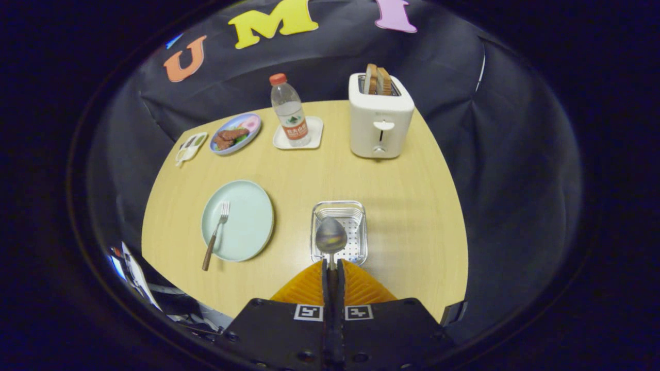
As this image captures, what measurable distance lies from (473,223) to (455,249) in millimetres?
597

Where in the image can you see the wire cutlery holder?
(354,234)

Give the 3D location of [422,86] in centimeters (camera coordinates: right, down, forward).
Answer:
(36.7, -49.3, 49.1)

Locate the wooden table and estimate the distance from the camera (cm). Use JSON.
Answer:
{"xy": [408, 205], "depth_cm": 32.1}

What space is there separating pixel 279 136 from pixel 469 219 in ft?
3.186

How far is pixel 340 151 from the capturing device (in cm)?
41.0

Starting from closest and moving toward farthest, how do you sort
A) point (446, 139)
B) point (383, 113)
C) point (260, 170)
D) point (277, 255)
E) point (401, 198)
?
point (383, 113) < point (277, 255) < point (401, 198) < point (260, 170) < point (446, 139)

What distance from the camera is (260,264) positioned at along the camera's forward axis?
0.902ft

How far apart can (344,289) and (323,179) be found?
30.3 centimetres

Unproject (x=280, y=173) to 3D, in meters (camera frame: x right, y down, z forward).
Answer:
(-0.131, -0.043, 0.387)

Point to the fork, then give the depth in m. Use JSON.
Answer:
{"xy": [210, 253], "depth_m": 0.242}

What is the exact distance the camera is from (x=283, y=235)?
12.14 inches

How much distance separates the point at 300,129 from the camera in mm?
363

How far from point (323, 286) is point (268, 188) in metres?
0.320

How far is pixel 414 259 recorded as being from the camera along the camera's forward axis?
26.2 cm

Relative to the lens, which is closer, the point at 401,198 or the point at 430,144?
the point at 401,198

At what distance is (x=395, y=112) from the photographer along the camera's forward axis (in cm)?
24.4

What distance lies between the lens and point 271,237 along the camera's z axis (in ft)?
1.002

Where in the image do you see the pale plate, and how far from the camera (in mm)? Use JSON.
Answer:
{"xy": [237, 220], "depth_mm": 319}

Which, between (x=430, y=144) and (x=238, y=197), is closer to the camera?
(x=238, y=197)

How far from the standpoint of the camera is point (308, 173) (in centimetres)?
38.2
